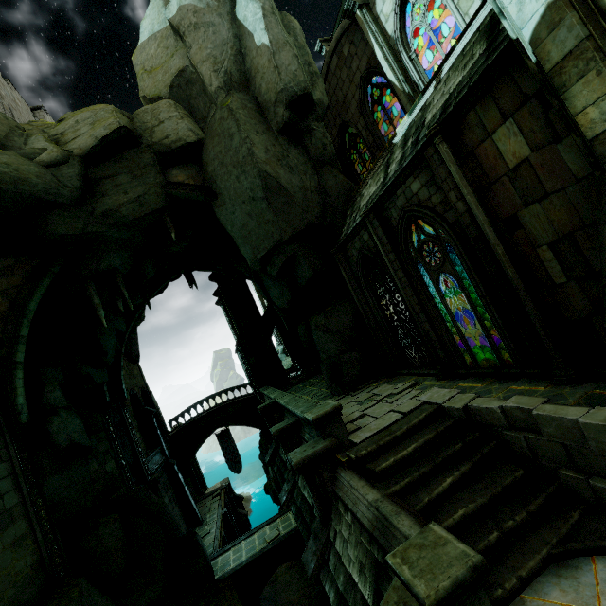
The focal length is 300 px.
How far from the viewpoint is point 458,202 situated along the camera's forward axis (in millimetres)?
6586

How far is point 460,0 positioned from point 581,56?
779 cm

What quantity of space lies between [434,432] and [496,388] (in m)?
1.77

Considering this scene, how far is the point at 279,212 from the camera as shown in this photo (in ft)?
40.9

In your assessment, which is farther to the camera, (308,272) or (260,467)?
(260,467)

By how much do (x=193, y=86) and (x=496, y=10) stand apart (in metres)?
13.8

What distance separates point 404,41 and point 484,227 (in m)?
9.37

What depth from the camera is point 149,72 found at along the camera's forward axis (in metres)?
15.3

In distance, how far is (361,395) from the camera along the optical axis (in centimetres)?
1166

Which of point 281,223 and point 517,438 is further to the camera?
point 281,223

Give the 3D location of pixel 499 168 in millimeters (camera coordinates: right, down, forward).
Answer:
(3744, -2571, 5773)

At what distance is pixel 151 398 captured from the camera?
27.7 metres

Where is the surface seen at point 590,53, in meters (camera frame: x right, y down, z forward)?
(3.45, -3.00, 3.64)

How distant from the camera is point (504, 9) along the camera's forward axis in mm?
4352

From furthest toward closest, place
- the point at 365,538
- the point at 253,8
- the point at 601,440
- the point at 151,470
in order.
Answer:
the point at 151,470
the point at 253,8
the point at 365,538
the point at 601,440

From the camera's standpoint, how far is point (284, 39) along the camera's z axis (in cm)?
1188

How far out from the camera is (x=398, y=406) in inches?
339

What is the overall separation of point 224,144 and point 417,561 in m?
13.9

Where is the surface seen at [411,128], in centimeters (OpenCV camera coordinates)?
(295, -475, 823)

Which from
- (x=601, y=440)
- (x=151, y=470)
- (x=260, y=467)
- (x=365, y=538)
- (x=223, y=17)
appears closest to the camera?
(x=601, y=440)

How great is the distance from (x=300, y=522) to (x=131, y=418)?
17423 mm

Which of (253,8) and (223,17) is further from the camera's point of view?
(223,17)

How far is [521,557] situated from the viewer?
4.46 meters
